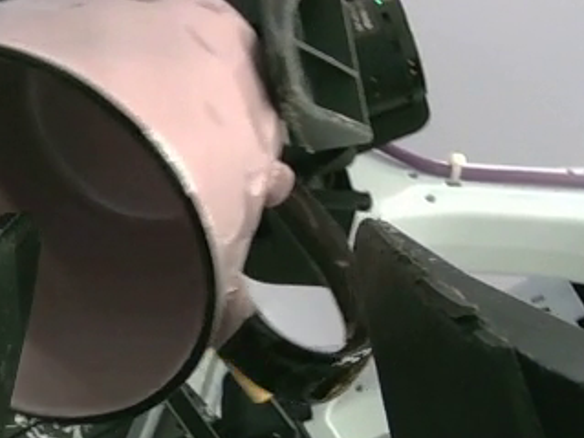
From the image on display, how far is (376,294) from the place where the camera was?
138 mm

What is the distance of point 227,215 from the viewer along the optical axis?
142mm

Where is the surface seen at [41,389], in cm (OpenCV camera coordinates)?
(-5.4, 3.7, 15.2)

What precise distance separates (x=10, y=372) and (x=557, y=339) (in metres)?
0.090

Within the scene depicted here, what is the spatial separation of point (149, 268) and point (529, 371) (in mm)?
124

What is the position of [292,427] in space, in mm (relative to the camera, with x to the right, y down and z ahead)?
(-2, 138, 495)

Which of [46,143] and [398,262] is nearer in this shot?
[398,262]

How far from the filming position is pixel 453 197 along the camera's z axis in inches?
15.68

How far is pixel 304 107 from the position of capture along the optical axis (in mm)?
188

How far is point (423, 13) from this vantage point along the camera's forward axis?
28.04 inches

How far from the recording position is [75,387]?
15.5cm

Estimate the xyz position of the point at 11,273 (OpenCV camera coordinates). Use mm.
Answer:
(-50, 10, 124)

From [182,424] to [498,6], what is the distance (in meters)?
0.487

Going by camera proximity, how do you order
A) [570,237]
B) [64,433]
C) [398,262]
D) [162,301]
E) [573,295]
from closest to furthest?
[398,262]
[162,301]
[570,237]
[573,295]
[64,433]

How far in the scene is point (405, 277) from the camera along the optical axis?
0.119 m

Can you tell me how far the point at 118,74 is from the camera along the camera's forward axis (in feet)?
0.405

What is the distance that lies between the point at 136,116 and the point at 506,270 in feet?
1.102

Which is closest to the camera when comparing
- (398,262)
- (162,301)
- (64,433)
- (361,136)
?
(398,262)

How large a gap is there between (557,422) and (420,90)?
0.913ft

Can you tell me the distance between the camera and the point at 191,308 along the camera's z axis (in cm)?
16.3

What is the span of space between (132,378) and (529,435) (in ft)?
0.320

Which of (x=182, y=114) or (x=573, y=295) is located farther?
(x=573, y=295)

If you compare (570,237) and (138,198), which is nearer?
(138,198)
